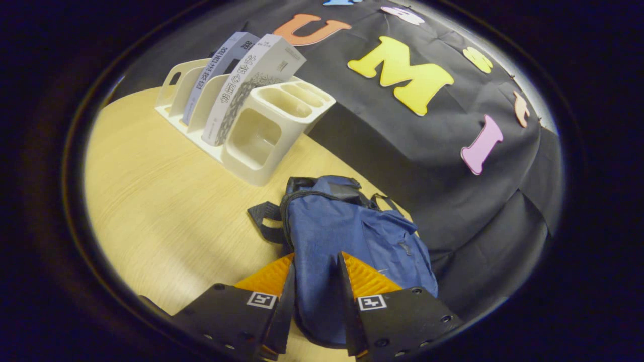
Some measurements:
The spot at pixel 397,150 has a depth from the camera of 55.1 centimetres.
The spot at pixel 383,120 lies at roughly 51.0 centimetres from the camera.
Measured point to point, the spot at pixel 397,150 and the spot at pixel 228,144 are 55.6 centimetres apart.
